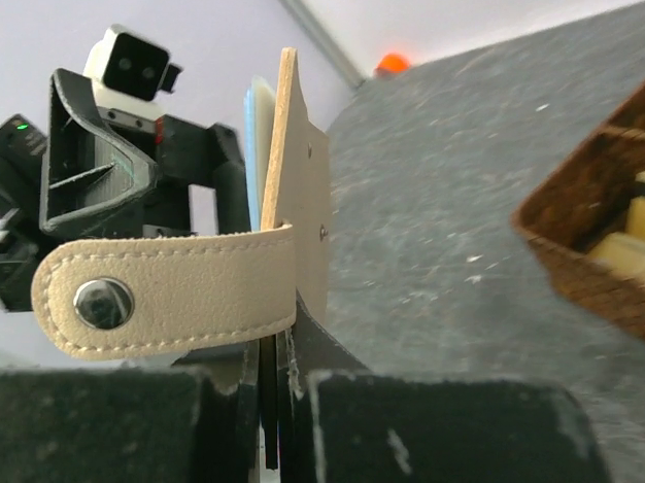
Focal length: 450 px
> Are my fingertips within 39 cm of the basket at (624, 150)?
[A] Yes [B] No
[A]
